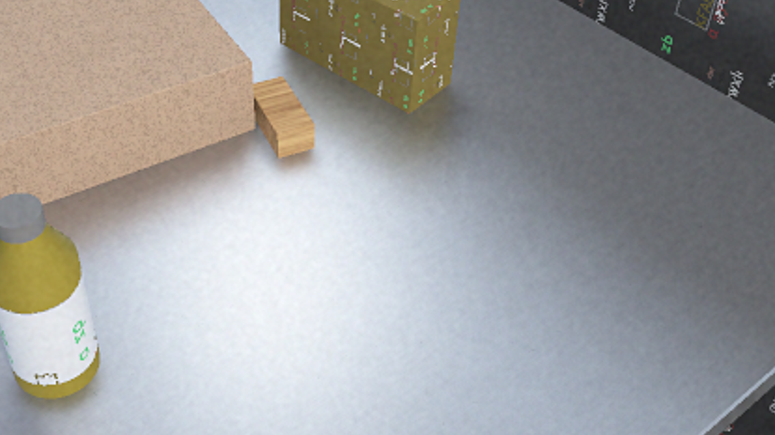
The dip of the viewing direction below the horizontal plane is 45°.
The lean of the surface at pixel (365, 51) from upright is 0°.
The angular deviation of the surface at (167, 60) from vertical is 90°.
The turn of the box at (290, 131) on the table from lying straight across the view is 64°.
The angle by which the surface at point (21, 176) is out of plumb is 0°.
